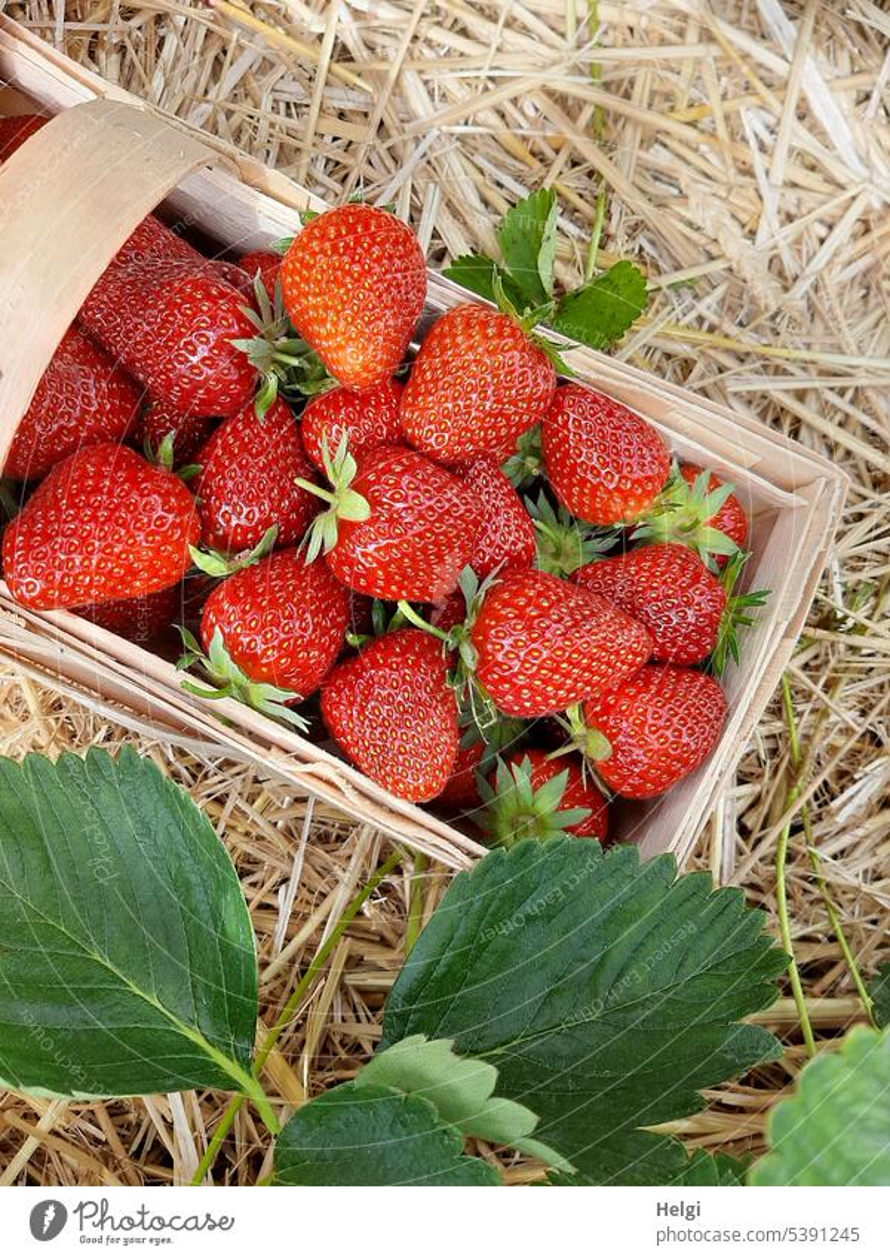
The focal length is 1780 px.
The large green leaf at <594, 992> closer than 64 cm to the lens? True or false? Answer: True
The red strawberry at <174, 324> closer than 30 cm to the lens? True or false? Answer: False
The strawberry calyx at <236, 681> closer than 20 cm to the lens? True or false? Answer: False
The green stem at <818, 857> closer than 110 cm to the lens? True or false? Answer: True
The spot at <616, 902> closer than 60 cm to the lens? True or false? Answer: True
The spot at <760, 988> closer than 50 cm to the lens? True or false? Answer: True
